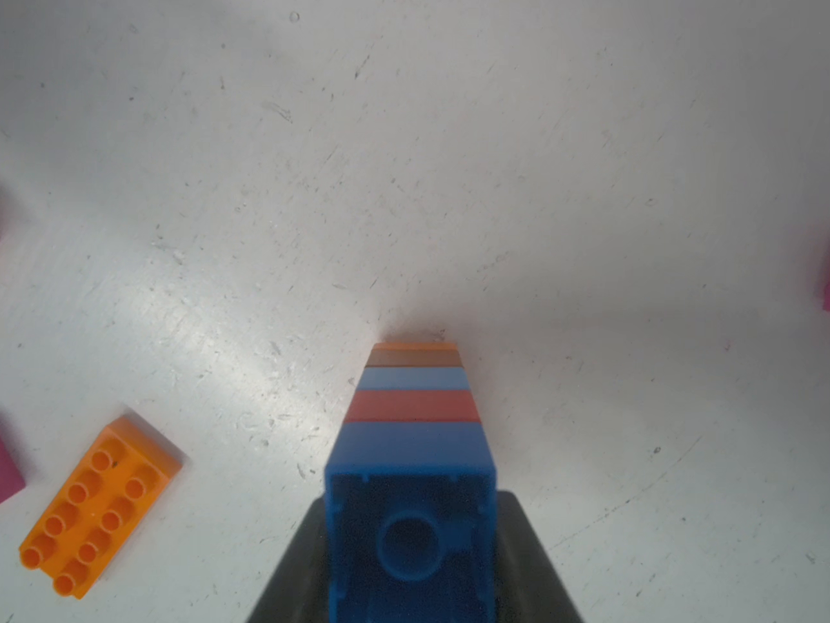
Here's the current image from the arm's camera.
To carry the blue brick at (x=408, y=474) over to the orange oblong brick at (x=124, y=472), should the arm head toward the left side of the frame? yes
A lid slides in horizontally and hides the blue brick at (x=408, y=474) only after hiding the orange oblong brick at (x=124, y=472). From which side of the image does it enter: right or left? left
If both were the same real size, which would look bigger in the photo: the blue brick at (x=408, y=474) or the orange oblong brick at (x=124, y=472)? the blue brick
